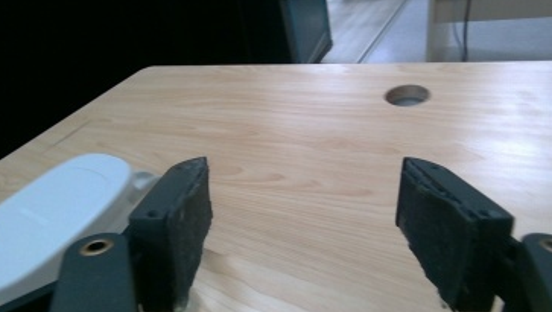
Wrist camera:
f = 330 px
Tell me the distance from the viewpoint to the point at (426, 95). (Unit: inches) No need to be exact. 15
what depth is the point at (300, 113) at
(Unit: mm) 409
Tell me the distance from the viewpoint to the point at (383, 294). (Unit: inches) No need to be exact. 8
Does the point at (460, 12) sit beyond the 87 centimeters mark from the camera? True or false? True
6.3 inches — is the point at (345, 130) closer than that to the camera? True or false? False
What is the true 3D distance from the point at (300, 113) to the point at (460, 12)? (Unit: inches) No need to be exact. 49
